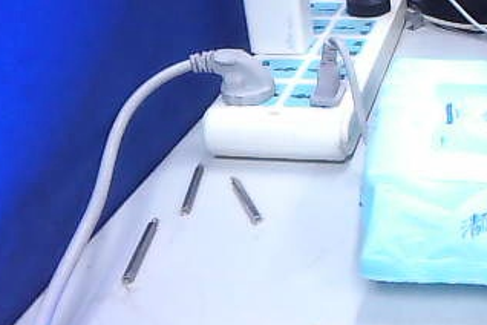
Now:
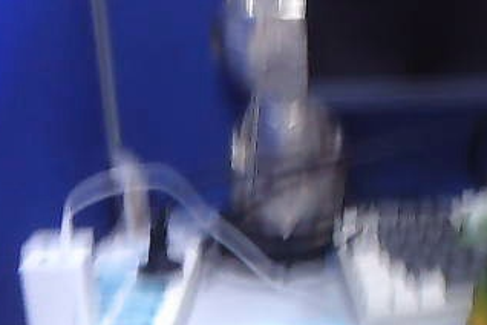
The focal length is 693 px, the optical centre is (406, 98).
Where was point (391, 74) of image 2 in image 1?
out of view
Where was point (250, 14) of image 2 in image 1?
out of view
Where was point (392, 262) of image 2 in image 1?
out of view
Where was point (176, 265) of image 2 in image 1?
out of view
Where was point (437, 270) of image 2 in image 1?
out of view
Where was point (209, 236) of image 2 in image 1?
out of view
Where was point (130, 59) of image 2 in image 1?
out of view
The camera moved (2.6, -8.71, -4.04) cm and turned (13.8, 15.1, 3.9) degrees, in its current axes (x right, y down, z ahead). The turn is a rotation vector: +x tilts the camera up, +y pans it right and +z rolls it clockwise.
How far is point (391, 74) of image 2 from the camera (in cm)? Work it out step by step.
Same point in image 1: out of view, so can't triangulate
Estimated depth ≈ 65.4 cm
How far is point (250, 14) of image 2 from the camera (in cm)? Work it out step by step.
Same point in image 1: out of view, so can't triangulate
Estimated depth ≈ 67.0 cm
